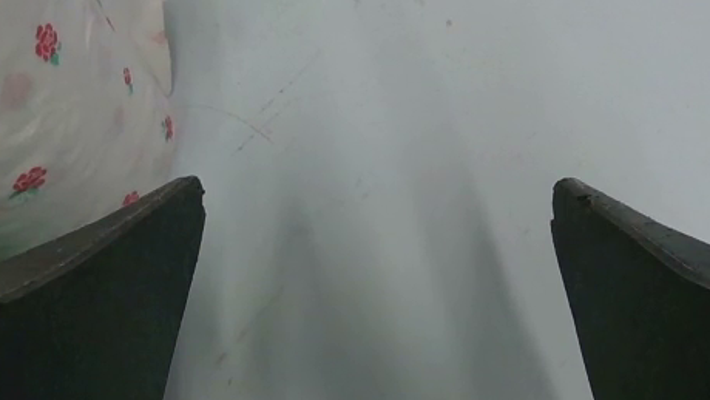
Is it a move to the right to line the TCP up with the white roll?
Nope.
Determine the axial distance between the fingertips and the white roll. (in cm)
1.5 centimetres.
